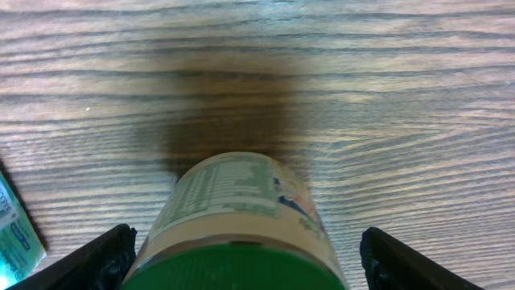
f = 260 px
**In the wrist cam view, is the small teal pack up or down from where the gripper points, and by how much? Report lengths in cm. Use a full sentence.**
Aligning the fingers with the small teal pack, as seen in the wrist camera, takes a vertical move of 2.1 cm down.

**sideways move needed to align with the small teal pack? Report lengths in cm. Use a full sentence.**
Measured left/right from the fingertips, the small teal pack sits 10.5 cm left.

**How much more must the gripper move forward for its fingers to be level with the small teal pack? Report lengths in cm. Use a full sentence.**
The forward distance from the fingertips along the gripper's pointing direction to the small teal pack is 1.4 cm.

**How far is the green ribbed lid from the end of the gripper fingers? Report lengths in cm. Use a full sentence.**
Measured from the fingertips, the green ribbed lid is 4.1 cm away.

